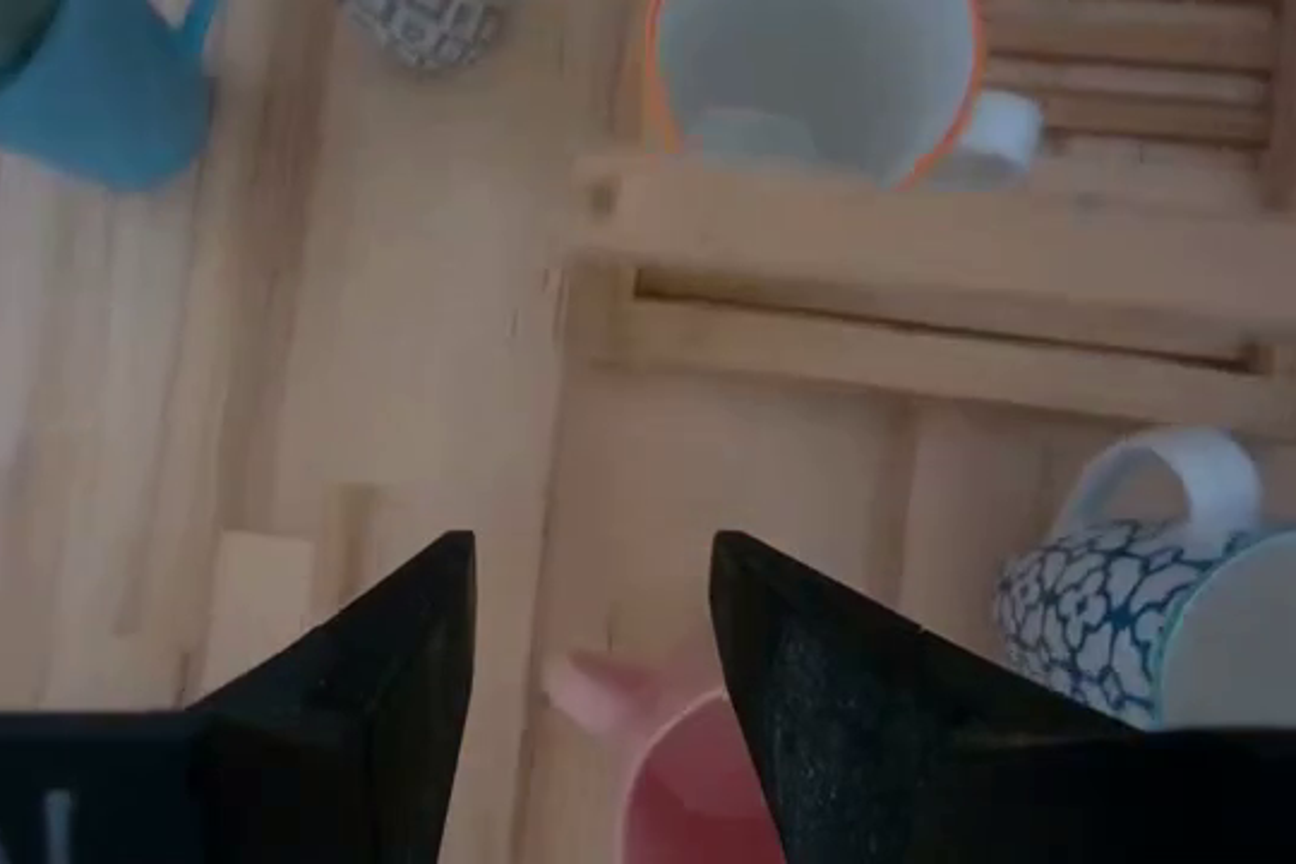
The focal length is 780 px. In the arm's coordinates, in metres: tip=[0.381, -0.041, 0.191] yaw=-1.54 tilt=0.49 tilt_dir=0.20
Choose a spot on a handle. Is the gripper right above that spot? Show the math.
Handle: at (1210, 464)
Where the gripper would land: (609, 554)
Error right in the image ≈ 0.158 m
Error up in the image ≈ 0.024 m
Image right, in the arm's axes = (cos(yaw), sin(yaw)) = (cos(-1.54), sin(-1.54)) = (0.031, -1.000)
Image up, in the arm's axes = (-sin(yaw), cos(yaw)) = (1.000, 0.031)
Move = error right × image right + error up × image up = 0.158 × (0.031, -1.000) + 0.024 × (1.000, 0.031) = (0.029, -0.157) m
New position = tip + move = (0.381, -0.041) + (0.029, -0.157) = (0.410, -0.198) m
Length of the move = √(0.029² + (-0.157)²) = 0.160 m
Lined up (within 0.02 m)? 0.160 ≥ 0.02, so no
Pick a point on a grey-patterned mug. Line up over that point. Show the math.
Grey-patterned mug: at (1136, 632)
Where the gripper would land: (609, 554)
Error right in the image ≈ 0.136 m
Error up in the image ≈ -0.019 m
Image right, in the arm's axes = (cos(yaw), sin(yaw)) = (cos(-1.54), sin(-1.54)) = (0.031, -1.000)
Image up, in the arm's axes = (-sin(yaw), cos(yaw)) = (1.000, 0.031)
Move = error right × image right + error up × image up = 0.136 × (0.031, -1.000) + (-0.019) × (1.000, 0.031) = (-0.015, -0.137) m
New position = tip + move = (0.381, -0.041) + (-0.015, -0.137) = (0.366, -0.178) m
Length of the move = √((-0.015)² + (-0.137)²) = 0.138 m
Lined up to begin with (within 0.02 m)? 0.138 ≥ 0.02, so no
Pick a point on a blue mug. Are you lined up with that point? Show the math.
Blue mug: at (94, 109)
Where the gripper would land: (609, 554)
Error right in the image ≈ -0.171 m
Error up in the image ≈ 0.149 m
Image right, in the arm's axes = (cos(yaw), sin(yaw)) = (cos(-1.54), sin(-1.54)) = (0.031, -1.000)
Image up, in the arm's axes = (-sin(yaw), cos(yaw)) = (1.000, 0.031)
Move = error right × image right + error up × image up = -0.171 × (0.031, -1.000) + 0.149 × (1.000, 0.031) = (0.144, 0.176) m
New position = tip + move = (0.381, -0.041) + (0.144, 0.176) = (0.525, 0.135) m
Length of the move = √(0.144² + 0.176²) = 0.227 m
Lined up (within 0.02 m)? 0.227 ≥ 0.02, so no
